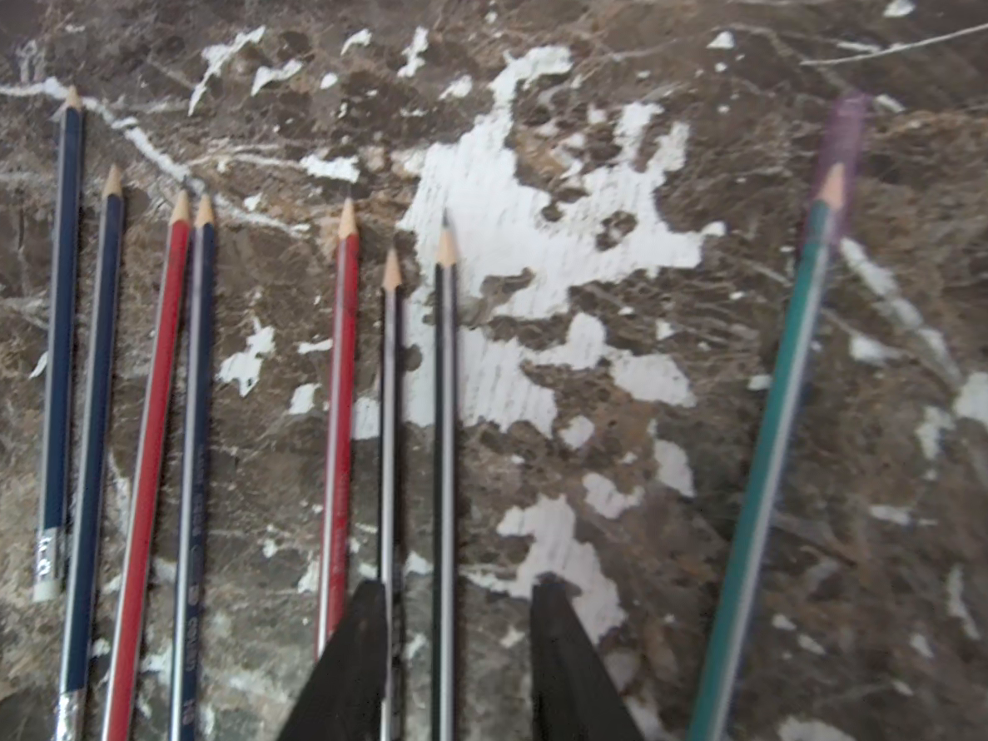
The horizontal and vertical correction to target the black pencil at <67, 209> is fifteen centimetres to the left and two centimetres up.
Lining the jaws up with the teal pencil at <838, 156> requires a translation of eleven centimetres to the right and five centimetres up.
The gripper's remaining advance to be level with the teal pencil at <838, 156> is ten centimetres.
